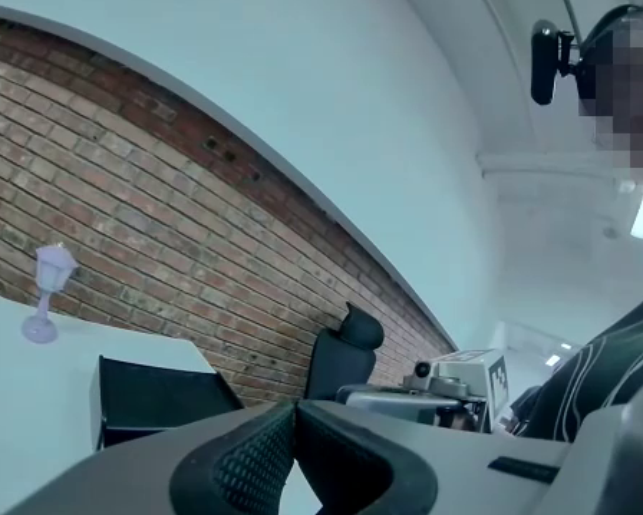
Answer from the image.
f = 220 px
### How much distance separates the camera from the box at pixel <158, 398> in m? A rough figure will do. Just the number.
0.22

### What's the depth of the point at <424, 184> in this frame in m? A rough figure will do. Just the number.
1.19

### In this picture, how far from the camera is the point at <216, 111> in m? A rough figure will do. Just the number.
0.56

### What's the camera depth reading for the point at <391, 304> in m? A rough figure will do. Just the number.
1.37

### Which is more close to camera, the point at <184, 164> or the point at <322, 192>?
point at <184, 164>

